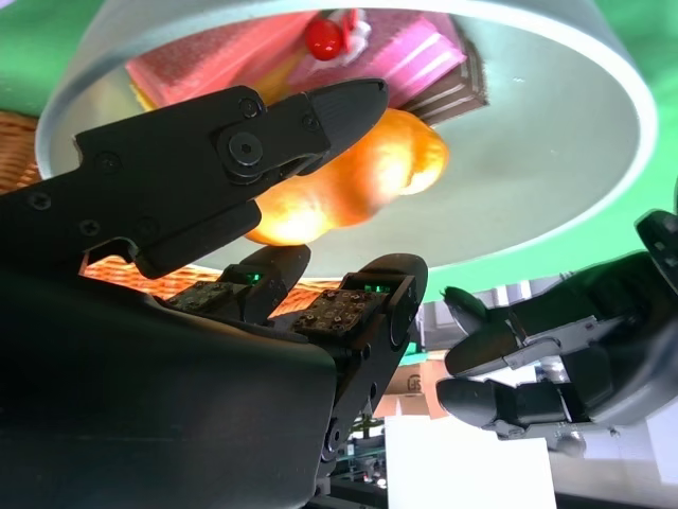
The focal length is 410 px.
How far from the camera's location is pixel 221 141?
0.08 m

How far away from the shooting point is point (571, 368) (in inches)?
7.91

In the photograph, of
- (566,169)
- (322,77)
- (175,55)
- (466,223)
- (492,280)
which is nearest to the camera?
(175,55)

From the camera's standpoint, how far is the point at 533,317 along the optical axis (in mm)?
200

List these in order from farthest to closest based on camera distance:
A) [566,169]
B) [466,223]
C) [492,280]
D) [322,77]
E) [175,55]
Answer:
[492,280], [466,223], [566,169], [322,77], [175,55]

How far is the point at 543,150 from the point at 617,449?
197.55 inches

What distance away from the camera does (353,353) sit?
0.10 m

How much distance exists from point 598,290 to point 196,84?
0.20m

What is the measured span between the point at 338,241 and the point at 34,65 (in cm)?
18.1

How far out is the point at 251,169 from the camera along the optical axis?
8.1 cm

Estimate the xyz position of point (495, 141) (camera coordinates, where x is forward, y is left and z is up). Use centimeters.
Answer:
(21.0, -7.7, 5.7)

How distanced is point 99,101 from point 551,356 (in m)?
0.23

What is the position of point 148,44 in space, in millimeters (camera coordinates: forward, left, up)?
(84, 40, 43)

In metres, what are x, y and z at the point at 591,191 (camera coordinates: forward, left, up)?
(0.173, -0.105, 0.026)

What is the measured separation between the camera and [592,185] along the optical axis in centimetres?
17.2

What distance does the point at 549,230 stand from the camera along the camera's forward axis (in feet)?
0.65

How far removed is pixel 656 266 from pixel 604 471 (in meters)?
6.17

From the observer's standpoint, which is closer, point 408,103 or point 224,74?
point 224,74

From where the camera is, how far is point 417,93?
6.75 inches

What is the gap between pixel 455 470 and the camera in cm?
244.1

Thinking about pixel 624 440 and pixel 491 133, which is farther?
pixel 624 440

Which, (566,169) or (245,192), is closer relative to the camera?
(245,192)
